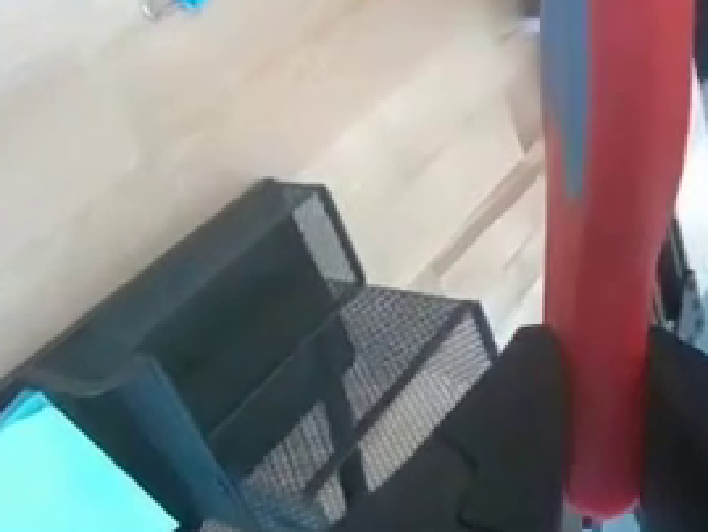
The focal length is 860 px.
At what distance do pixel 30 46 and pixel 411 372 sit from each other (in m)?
0.18

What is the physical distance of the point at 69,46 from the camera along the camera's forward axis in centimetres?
31.4

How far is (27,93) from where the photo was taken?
306mm

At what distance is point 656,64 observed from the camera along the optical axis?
7.4 cm

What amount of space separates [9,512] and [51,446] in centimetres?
2.4

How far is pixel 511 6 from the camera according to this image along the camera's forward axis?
0.49 meters

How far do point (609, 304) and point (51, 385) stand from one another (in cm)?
26.3

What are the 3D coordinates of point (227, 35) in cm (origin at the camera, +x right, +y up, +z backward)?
(-5.0, 9.5, -35.9)

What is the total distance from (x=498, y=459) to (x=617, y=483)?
0.084 feet

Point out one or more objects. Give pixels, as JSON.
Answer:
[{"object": "black mesh organizer", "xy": [196, 401]}]

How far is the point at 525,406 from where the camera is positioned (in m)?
0.08

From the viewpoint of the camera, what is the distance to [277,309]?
38.3 centimetres

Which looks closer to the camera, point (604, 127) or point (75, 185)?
point (604, 127)

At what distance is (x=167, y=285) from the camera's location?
1.095 ft

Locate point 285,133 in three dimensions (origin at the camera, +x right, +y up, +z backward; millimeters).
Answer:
(-29, 59, -388)

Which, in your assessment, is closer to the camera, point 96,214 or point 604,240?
point 604,240

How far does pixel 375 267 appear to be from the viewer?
44.3cm

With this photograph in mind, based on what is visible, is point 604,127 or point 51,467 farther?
point 51,467
